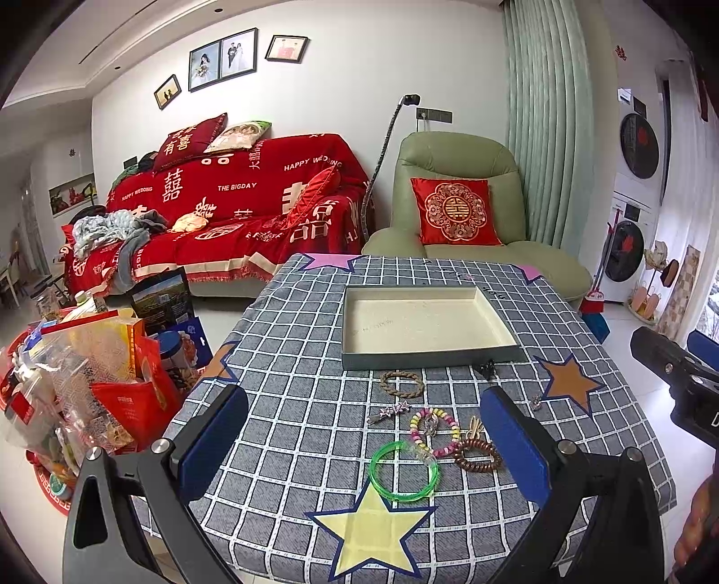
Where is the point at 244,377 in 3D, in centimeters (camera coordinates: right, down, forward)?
(-18.1, 10.7, 38.8)

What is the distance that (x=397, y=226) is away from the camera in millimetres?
1405

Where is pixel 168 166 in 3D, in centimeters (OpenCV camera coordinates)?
(-152.5, -110.4, 156.9)

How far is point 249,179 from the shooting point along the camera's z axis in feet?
5.252

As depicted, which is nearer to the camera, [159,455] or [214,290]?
[159,455]

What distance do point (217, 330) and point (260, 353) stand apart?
103.2cm

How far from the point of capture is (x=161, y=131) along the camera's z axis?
1626 mm

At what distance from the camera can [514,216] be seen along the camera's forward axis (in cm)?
130.5

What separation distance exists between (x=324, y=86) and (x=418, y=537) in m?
2.232

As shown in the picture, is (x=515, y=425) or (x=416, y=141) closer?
(x=515, y=425)

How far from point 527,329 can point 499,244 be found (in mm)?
855

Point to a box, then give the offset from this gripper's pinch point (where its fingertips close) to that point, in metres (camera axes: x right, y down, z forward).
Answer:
(427, 323), offset (0.120, -0.005, 0.374)

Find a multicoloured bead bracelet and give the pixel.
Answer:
(434, 431)

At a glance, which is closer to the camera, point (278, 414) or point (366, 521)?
point (366, 521)

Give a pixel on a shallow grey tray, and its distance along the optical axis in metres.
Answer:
(355, 360), 0.393 metres

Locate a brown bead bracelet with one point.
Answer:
(477, 455)

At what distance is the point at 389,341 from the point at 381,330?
0.032m

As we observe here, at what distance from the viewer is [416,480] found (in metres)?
0.256

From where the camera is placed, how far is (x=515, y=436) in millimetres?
75

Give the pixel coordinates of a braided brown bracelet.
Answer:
(401,383)

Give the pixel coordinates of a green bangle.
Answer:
(403, 471)

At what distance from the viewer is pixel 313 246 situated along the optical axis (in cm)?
114.8

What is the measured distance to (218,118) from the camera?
1564 mm
